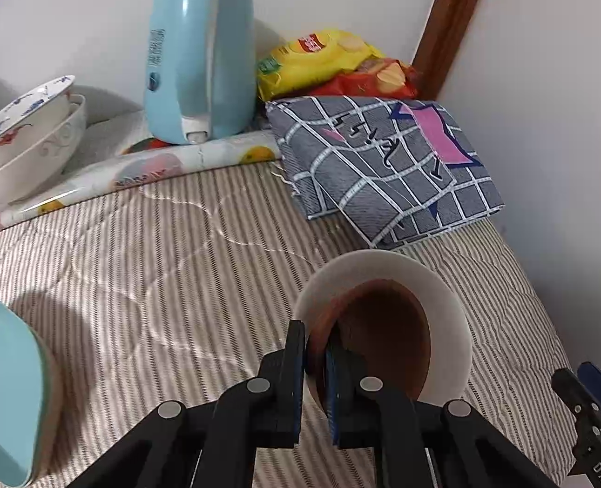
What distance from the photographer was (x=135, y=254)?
226mm

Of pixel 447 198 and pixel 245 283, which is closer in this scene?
pixel 245 283

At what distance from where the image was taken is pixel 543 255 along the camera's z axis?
351 mm

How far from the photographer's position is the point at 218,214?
0.872 ft

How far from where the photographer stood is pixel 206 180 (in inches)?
11.36

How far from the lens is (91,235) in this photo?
227 mm

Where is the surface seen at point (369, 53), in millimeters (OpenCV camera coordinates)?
(92, -263, 321)

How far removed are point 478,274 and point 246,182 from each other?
0.28 metres

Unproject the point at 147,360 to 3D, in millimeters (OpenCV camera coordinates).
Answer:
(-114, 84, 177)

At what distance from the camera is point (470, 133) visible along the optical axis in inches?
17.67

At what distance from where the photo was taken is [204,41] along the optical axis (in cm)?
18.0

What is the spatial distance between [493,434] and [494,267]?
0.31m

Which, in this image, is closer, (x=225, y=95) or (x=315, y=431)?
(x=315, y=431)

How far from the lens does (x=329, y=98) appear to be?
11.34 inches

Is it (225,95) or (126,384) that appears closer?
(126,384)

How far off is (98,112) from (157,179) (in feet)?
0.77

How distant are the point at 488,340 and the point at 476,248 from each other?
0.12 metres

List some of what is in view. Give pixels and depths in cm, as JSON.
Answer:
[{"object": "grey checked cloth", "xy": [386, 165], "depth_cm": 28.9}, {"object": "beige striped quilt", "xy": [153, 258], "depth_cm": 22.7}, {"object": "pale blue kettle", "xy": [197, 58], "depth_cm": 18.7}, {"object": "yellow snack bag", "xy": [316, 58], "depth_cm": 32.8}, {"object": "brown dish", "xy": [386, 333], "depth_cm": 12.9}, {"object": "white bowl", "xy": [446, 305], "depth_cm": 18.1}]
